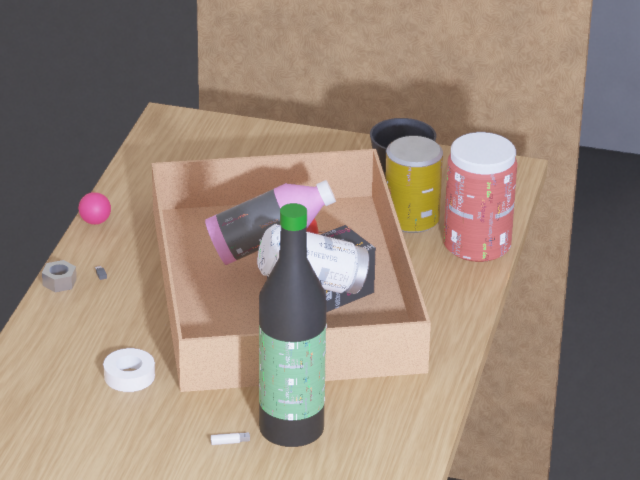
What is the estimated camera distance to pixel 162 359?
2.700m

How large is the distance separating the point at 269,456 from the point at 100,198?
0.535 metres

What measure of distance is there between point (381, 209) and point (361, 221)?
0.125 feet

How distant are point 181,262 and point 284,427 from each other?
39.6cm

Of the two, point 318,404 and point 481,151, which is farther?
point 481,151

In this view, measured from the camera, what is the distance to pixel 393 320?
9.085 ft

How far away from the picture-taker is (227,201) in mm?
2980

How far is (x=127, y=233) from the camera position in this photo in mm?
2929

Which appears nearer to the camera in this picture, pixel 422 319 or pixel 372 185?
pixel 422 319

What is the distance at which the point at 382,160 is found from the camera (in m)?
2.990

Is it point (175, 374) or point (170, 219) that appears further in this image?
point (170, 219)

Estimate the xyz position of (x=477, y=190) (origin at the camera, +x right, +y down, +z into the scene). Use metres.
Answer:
(0.200, -0.063, 2.818)

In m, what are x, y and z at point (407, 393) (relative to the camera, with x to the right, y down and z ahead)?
(0.104, 0.183, 2.651)

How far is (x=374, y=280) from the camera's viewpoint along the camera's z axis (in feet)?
9.207

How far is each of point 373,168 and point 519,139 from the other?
0.497 meters

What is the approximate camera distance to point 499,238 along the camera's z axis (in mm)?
2866

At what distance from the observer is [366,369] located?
2668 mm
